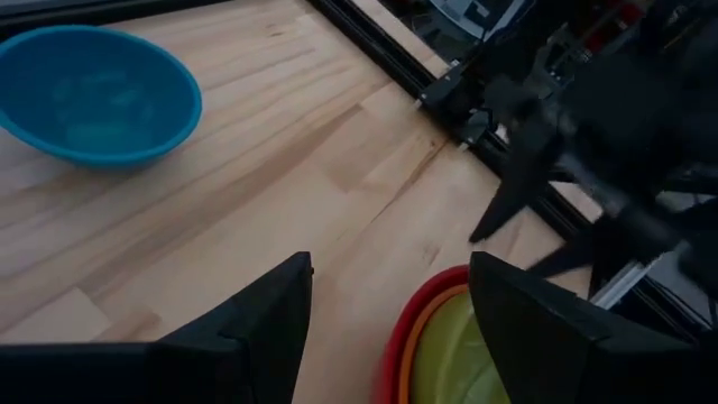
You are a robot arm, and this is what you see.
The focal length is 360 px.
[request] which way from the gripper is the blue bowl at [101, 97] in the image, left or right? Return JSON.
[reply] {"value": "left"}
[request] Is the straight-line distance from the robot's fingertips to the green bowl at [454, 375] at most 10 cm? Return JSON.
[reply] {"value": false}
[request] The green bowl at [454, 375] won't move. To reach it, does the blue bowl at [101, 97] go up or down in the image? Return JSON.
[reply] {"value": "down"}
